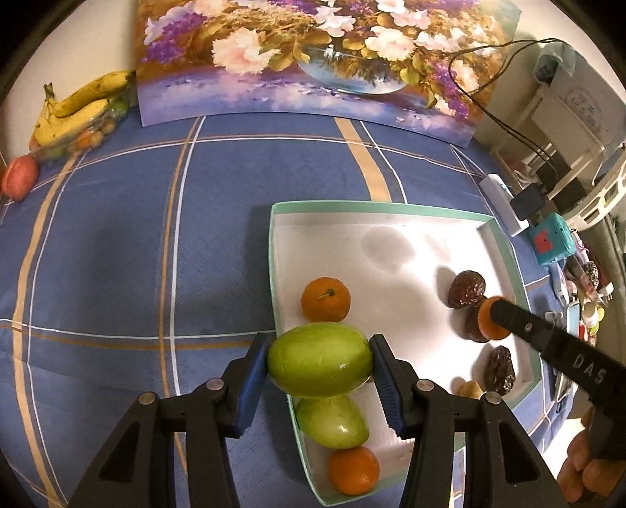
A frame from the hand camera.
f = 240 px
The depth of the green fruit at column 316, row 360 is 9.3 centimeters.
Checking the orange at column 353, row 469 against the tray, the farther from the camera turns out to be the tray.
Straight-line distance, the tray at column 396, row 256 to the orange at column 353, row 469: 18.6 centimeters.
